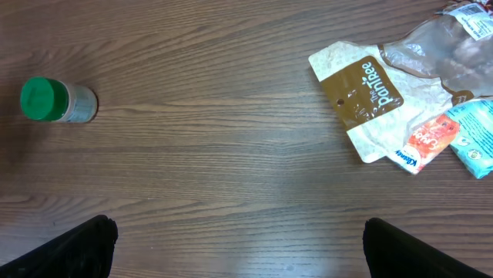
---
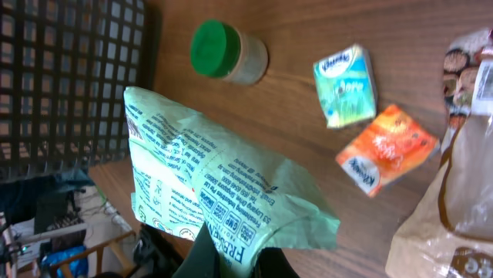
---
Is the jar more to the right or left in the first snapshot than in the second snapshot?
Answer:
left
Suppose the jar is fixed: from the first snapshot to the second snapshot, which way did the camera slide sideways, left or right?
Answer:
left
